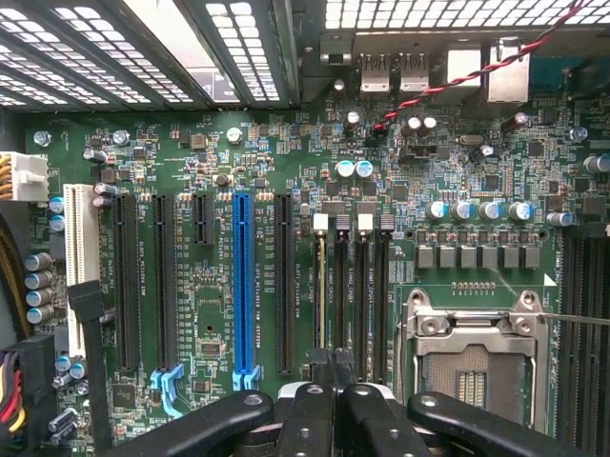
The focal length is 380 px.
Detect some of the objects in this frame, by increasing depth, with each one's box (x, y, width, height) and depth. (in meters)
- silver cylindrical capacitor: [500, 112, 29, 21], 0.173 m
- silver cylindrical capacitor: [343, 111, 17, 22], 0.177 m
- silver cylindrical capacitor: [583, 154, 27, 20], 0.178 m
- silver cylindrical capacitor: [508, 202, 24, 19], 0.179 m
- silver cylindrical capacitor: [478, 202, 22, 18], 0.179 m
- silver cylindrical capacitor: [450, 201, 21, 20], 0.180 m
- silver cylindrical capacitor: [425, 201, 20, 19], 0.180 m
- white PCI slot: [63, 184, 37, 173], 0.180 m
- silver cylindrical capacitor: [547, 211, 28, 17], 0.182 m
- black RAM slot: [192, 194, 23, 52], 0.183 m
- black PCIe slot: [152, 195, 26, 174], 0.183 m
- black PCIe slot: [274, 194, 21, 179], 0.185 m
- blue PCIe slot: [233, 193, 25, 197], 0.185 m
- silver cylindrical capacitor: [82, 149, 26, 16], 0.186 m
- silver cylindrical capacitor: [24, 270, 28, 20], 0.189 m
- black PCIe slot: [112, 194, 28, 177], 0.189 m
- silver cylindrical capacitor: [26, 288, 27, 20], 0.190 m
- silver cylindrical capacitor: [24, 252, 28, 19], 0.190 m
- silver cylindrical capacitor: [27, 305, 27, 20], 0.190 m
- silver cylindrical capacitor: [48, 408, 30, 25], 0.196 m

